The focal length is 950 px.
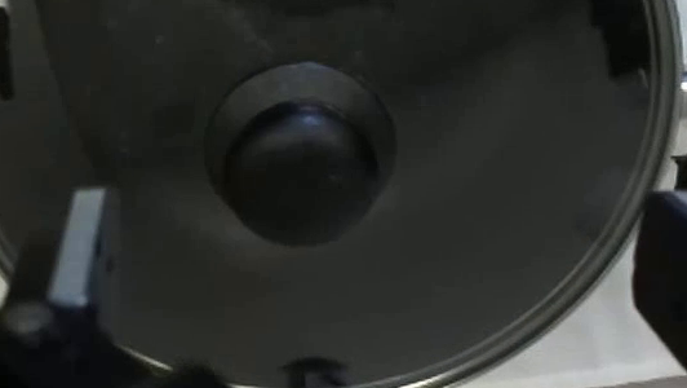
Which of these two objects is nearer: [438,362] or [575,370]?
[438,362]

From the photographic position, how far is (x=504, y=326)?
0.358m

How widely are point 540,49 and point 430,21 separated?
0.125ft

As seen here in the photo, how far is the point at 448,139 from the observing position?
0.315 m

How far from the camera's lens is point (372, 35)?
29.4 centimetres

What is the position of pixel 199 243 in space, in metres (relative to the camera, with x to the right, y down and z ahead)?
(-0.051, 0.018, 0.335)

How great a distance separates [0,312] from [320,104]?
0.590 ft

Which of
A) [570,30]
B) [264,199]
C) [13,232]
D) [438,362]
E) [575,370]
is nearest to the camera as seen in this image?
[264,199]

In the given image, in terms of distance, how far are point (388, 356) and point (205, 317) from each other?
0.228ft

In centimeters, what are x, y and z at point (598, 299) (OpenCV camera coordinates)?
(12.3, 5.1, 49.7)

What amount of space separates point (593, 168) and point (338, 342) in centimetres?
11.0

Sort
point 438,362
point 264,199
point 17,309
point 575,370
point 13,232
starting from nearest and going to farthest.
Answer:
point 17,309, point 264,199, point 13,232, point 438,362, point 575,370

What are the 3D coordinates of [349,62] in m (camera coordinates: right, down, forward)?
(0.002, -0.041, 0.295)

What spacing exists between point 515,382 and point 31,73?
1.051 ft

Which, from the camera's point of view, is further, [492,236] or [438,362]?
[438,362]

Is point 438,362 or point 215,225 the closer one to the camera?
point 215,225

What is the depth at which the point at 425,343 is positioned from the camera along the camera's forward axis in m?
0.362

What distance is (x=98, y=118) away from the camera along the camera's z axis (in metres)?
0.310

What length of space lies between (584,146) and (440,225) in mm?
53

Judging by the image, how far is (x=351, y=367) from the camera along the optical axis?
371 millimetres

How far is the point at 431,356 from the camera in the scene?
0.366m

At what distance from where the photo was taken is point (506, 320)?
357 mm

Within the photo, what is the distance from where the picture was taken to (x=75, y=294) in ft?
0.402
